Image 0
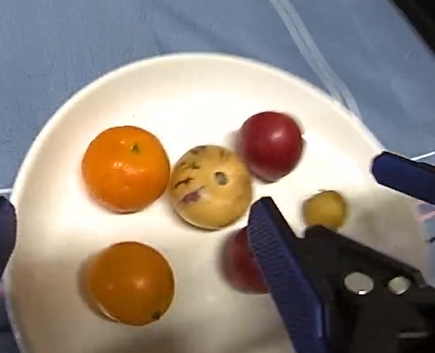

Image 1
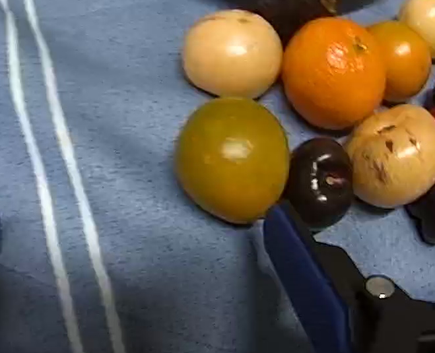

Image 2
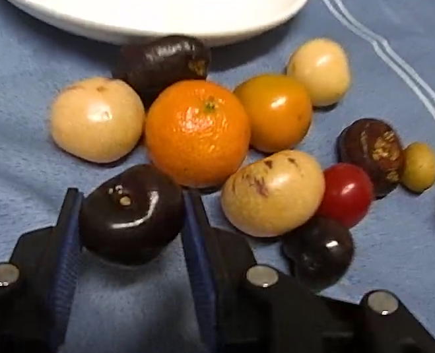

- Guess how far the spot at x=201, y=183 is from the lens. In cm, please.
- Roughly 16.9 centimeters.
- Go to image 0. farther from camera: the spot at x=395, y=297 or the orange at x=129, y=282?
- The orange at x=129, y=282.
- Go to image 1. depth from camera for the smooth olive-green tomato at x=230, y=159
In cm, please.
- Roughly 12.3 centimeters.
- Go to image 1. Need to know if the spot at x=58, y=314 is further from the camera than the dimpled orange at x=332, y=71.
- No.
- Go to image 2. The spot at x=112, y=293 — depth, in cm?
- Roughly 14.6 centimeters.
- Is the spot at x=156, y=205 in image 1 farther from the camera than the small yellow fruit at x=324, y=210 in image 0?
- No.
